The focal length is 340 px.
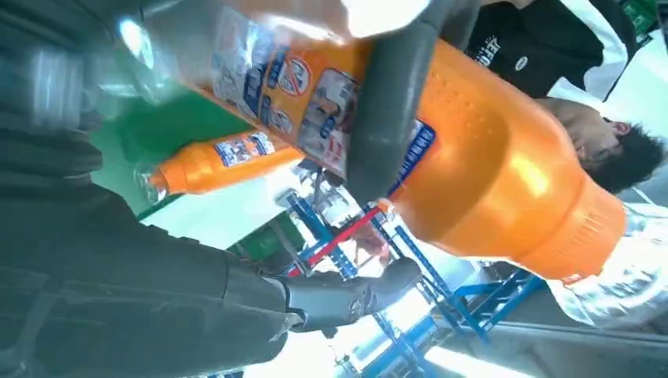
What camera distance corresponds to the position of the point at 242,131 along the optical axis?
23.95 inches

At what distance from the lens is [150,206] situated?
0.619m

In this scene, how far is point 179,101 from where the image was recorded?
0.453 meters

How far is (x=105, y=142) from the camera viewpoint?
1.392 ft

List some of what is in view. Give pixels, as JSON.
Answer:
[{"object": "bottle", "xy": [488, 157]}]

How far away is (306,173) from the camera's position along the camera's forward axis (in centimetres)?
106.8
